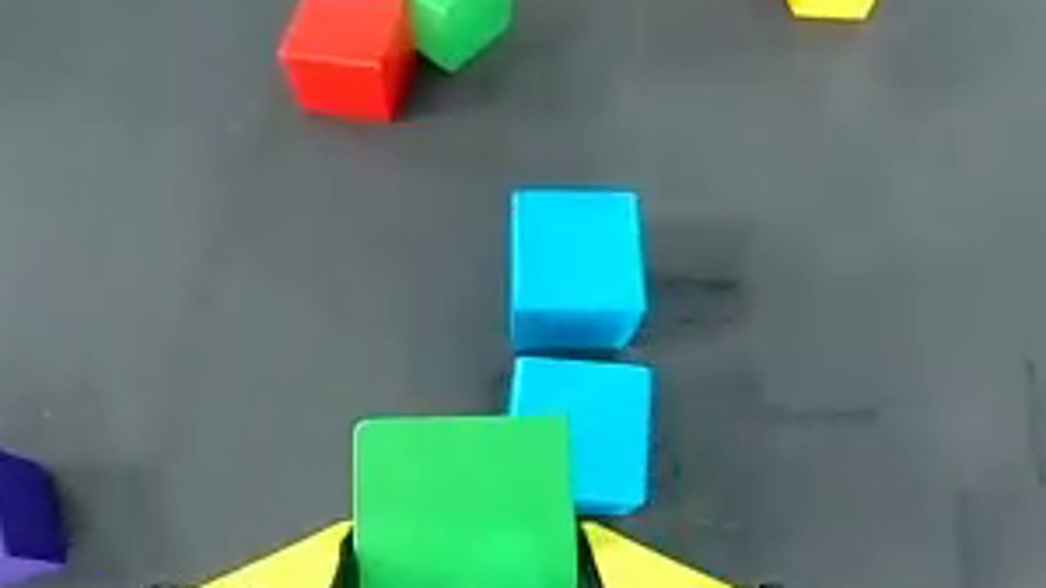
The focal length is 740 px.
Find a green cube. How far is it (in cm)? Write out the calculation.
Location: (460, 498)
Edges: (355, 523), (571, 523)
Size in pixels = 571 - 355 = 216 px
Physical size ~ 2.9 cm
Distance from the camera = focal length * physical size / size in pixels = 740 * 2.9 / 216 = 9.9 cm
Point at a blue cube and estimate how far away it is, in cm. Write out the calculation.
Location: (578, 239)
Edges: (512, 271), (641, 271)
Size in pixels = 641 - 512 = 129 px
Physical size ~ 2.9 cm
Distance from the camera = focal length * physical size / size in pixels = 740 * 2.9 / 129 = 16.6 cm
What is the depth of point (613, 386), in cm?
15.5
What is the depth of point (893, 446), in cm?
17.5
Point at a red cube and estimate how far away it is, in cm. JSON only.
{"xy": [351, 47], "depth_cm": 19.8}
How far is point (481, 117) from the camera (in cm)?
22.2
